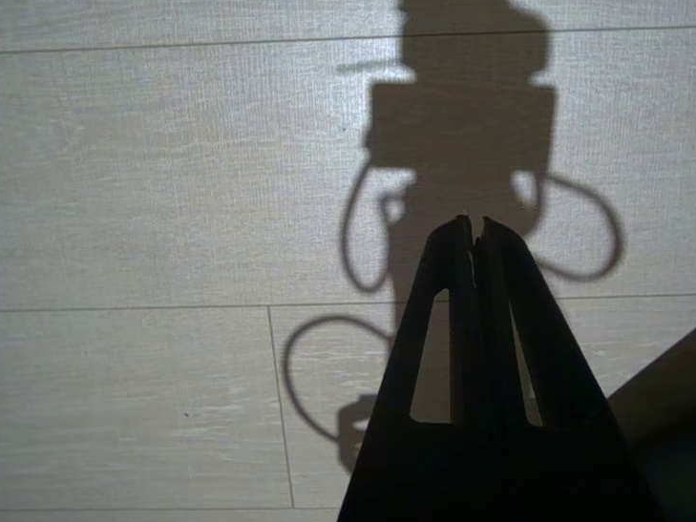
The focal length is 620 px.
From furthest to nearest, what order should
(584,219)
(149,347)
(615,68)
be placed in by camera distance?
(149,347), (584,219), (615,68)

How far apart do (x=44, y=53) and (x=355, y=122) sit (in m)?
0.223

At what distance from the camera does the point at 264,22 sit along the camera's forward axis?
43.5 centimetres

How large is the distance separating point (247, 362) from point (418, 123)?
0.235 meters

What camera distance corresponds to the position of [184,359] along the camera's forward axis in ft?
1.720

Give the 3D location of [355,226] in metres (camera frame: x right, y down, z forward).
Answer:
(0.007, -0.026, 0.470)

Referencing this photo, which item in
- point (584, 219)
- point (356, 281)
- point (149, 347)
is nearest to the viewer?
point (584, 219)

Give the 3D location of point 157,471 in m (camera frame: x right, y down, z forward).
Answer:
(-0.166, 0.185, 0.566)

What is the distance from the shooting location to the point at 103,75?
18.17 inches

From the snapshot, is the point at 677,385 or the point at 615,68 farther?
the point at 677,385

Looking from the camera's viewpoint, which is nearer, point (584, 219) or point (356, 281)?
point (584, 219)

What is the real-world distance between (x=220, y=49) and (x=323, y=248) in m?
0.158

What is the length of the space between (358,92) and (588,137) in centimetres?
16.6

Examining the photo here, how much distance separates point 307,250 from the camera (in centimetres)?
48.0

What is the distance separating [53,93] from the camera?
0.470 m

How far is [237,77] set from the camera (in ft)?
1.471

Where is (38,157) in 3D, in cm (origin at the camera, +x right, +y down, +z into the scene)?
(-22.6, -7.6, 48.7)

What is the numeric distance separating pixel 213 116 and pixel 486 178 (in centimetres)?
20.1

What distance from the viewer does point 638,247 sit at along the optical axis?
0.446 meters

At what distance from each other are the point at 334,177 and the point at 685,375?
31.9 cm

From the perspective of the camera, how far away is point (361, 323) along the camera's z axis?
19.42 inches

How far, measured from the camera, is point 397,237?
0.468 m

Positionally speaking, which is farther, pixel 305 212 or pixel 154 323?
pixel 154 323
